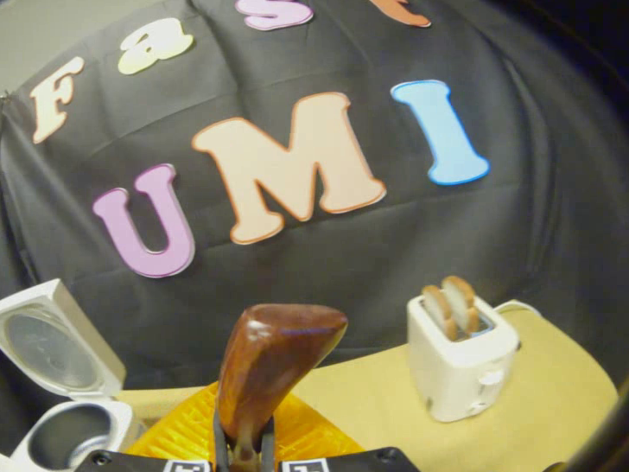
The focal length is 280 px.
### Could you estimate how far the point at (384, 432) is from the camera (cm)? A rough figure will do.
I'd estimate 35 cm.

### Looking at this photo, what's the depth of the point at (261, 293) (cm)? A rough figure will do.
Roughly 65 cm from the viewpoint.

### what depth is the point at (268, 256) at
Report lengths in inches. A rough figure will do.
Roughly 25 in from the viewpoint.

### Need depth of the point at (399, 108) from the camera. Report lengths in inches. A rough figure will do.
Close to 23 in.

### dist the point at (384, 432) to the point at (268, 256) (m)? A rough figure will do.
Just about 0.48 m.

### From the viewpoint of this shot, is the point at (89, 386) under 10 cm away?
No.

